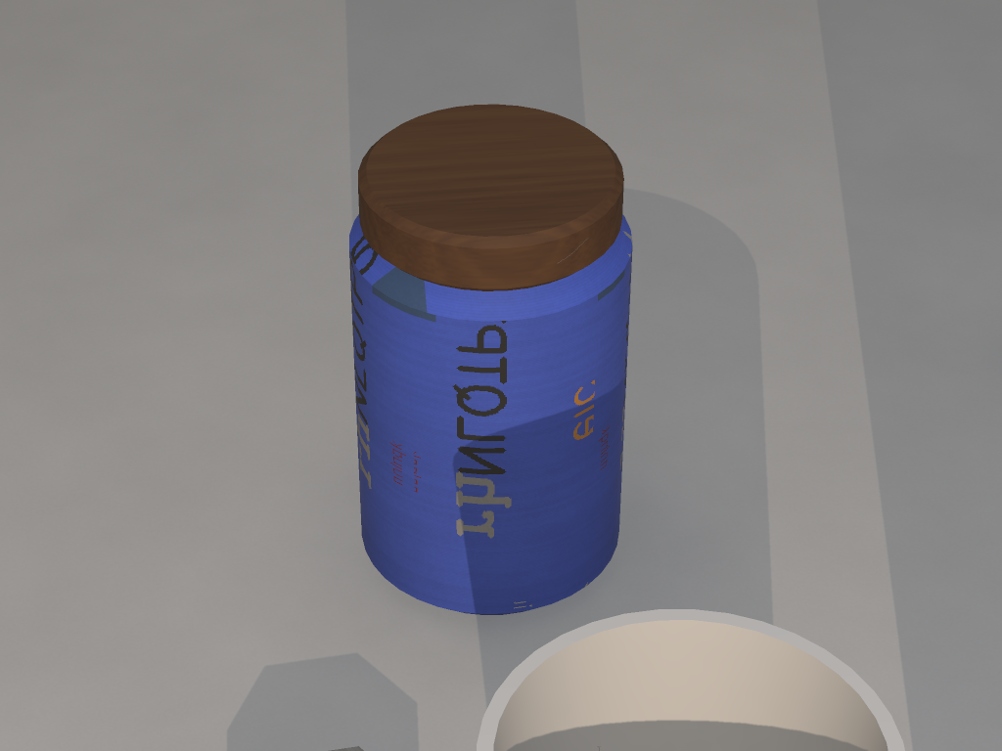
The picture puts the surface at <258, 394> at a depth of 25.7 inches.
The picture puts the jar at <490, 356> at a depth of 20.6 inches.
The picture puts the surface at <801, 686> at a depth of 16.7 inches.
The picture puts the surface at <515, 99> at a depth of 31.0 inches.
